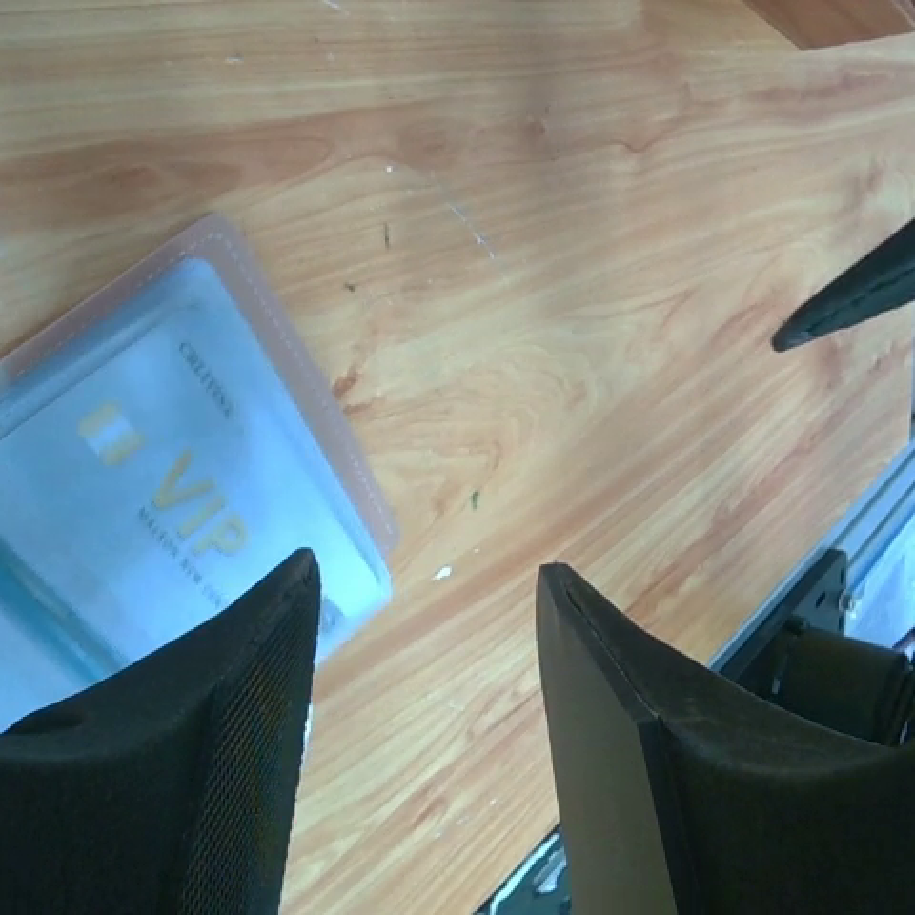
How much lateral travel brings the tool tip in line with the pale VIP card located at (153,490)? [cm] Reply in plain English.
To be in line with the pale VIP card located at (153,490), the fingertips should slide 5.6 cm to the left.
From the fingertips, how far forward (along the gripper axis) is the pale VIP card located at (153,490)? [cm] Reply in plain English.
Along the gripper's pointing direction, the pale VIP card located at (153,490) lies ahead of the fingertips by 2.0 cm.
